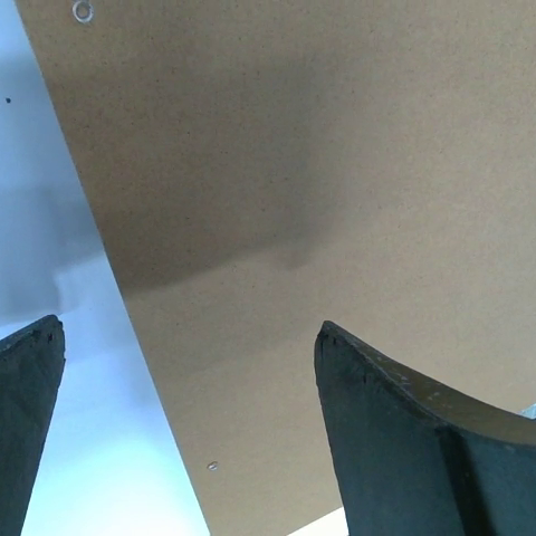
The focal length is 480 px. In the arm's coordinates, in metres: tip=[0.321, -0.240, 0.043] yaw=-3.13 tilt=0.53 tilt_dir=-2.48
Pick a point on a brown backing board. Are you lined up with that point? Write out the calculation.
Brown backing board: pixel (385, 166)
Spot straight below the gripper: (171, 301)
Error right in the image ≈ 0.077 m
Error up in the image ≈ 0.037 m
Image right, in the arm's axes = (cos(yaw), sin(yaw)) = (cos(-3.13), sin(-3.13)) = (-1.000, -0.012)
Image up, in the arm's axes = (-sin(yaw), cos(yaw)) = (0.012, -1.000)
Move = error right · image right + error up · image up = 0.077 · (-1.000, -0.012) + 0.037 · (0.012, -1.000) = (-0.077, -0.038) m
New position = tip + move = (0.321, -0.240) + (-0.077, -0.038) = (0.244, -0.278) m
Distance to move = √((-0.077)² + (-0.038)²) = 0.086 m
Lined up (within 0.02 m)? 0.086 ≥ 0.02, so no
